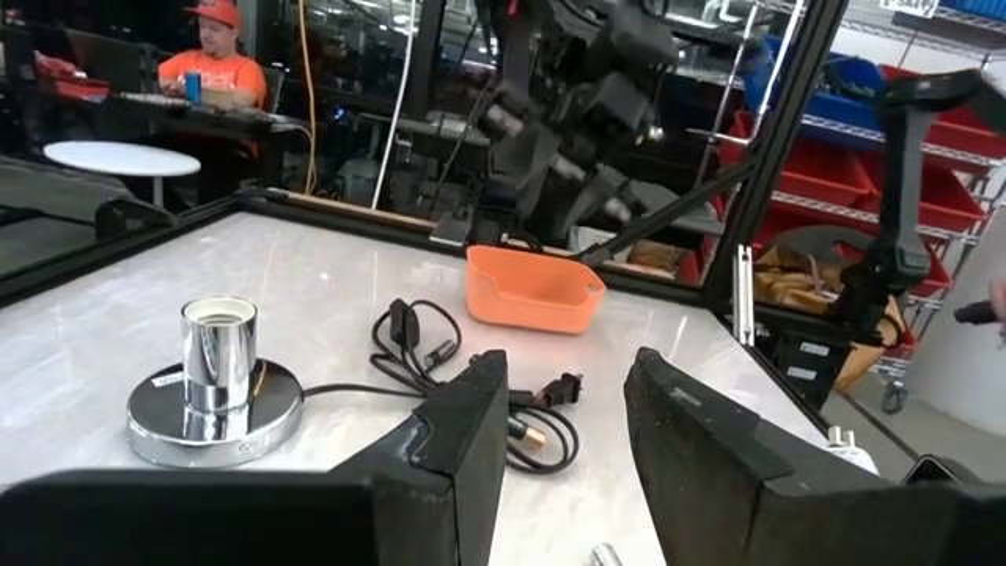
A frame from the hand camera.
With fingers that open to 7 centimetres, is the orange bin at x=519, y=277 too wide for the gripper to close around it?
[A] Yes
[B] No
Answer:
A
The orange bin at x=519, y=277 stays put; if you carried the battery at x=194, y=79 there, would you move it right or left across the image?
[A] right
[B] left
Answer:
A
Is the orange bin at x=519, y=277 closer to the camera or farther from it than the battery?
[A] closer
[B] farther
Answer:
A
